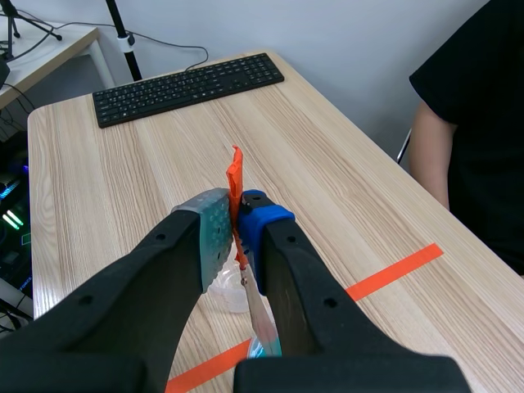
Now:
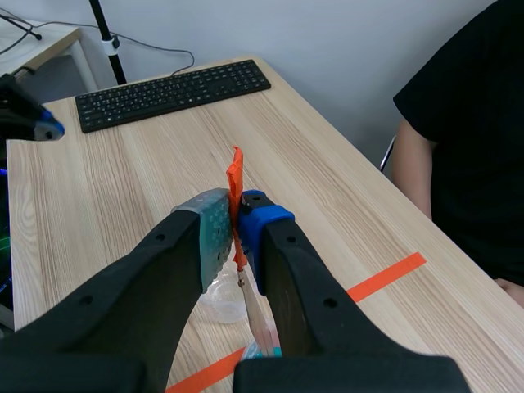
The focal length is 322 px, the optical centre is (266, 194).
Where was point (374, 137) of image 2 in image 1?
[391, 130]
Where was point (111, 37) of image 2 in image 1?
[127, 34]
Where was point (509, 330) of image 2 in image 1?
out of view
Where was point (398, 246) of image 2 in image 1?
[414, 238]
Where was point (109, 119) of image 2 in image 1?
[124, 114]
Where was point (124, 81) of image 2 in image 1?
[140, 77]
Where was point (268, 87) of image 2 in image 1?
[282, 79]
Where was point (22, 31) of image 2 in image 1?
[43, 32]
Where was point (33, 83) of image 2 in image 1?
[54, 82]
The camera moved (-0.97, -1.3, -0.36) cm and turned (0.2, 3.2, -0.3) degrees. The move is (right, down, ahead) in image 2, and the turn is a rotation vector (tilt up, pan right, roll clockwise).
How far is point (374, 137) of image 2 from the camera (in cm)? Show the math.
In image 1: (391, 130)
Lens distortion: small
Without the rotation = (391, 130) rotated by (-0.2, -3.2, 0.3) degrees = (371, 133)
Disparity in y = 133 - 137 = -4 px, too small to triangulate
Depth ~ 98.4 cm
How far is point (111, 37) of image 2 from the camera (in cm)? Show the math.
In image 1: (127, 34)
Lens distortion: small
Without the rotation = (127, 34) rotated by (-0.2, -3.2, 0.3) degrees = (106, 30)
Disparity in y = 30 - 37 = -7 px, too small to triangulate
Depth ~ 74.1 cm
